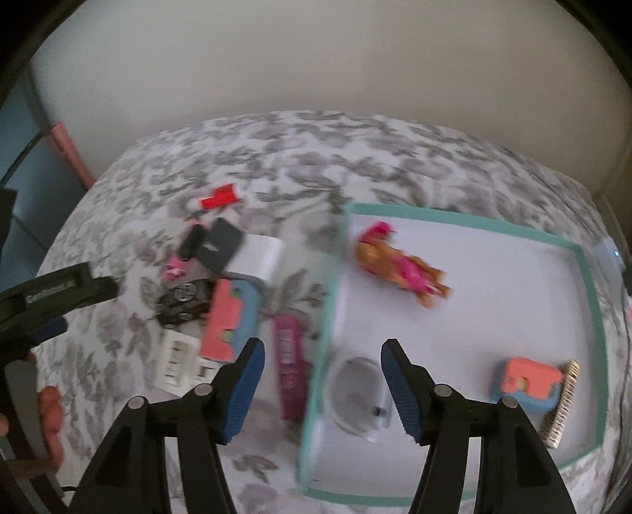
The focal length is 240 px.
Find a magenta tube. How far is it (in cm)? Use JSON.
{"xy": [290, 364], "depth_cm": 16.8}
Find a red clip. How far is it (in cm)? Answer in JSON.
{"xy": [219, 197], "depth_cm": 26.2}
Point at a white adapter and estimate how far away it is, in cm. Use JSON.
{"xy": [180, 368], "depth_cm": 15.9}
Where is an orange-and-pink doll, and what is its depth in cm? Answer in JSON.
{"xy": [399, 265], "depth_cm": 16.3}
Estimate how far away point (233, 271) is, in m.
0.193
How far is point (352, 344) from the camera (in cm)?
17.6
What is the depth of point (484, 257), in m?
0.195
